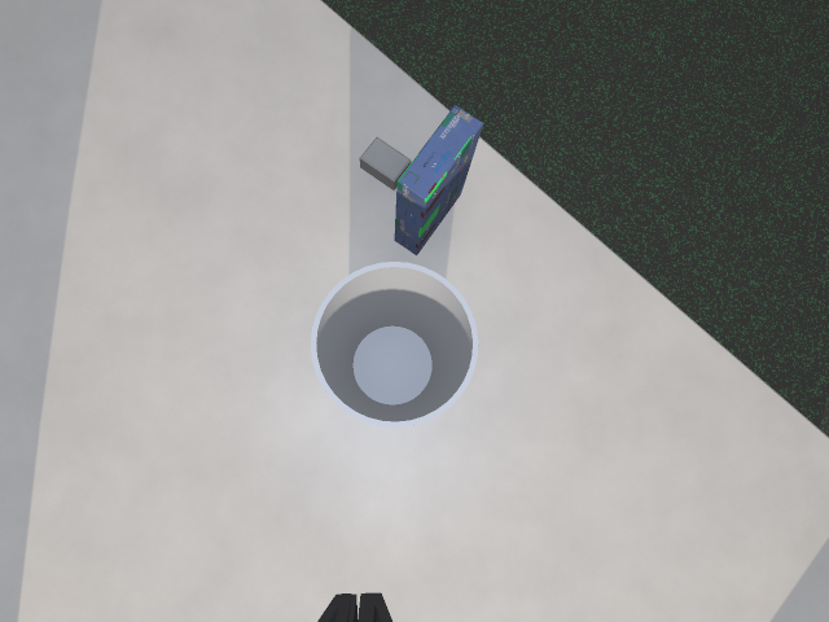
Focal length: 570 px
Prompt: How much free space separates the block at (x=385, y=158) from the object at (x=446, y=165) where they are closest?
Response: about 0.022 meters

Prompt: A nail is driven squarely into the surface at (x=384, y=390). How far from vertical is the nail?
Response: about 0°

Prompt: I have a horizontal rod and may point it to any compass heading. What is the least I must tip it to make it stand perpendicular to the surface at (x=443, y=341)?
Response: about 7°

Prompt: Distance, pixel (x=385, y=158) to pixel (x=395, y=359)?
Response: about 0.147 meters

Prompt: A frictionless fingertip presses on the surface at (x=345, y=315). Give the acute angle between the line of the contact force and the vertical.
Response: about 83°

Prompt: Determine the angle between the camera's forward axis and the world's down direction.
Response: about 12°

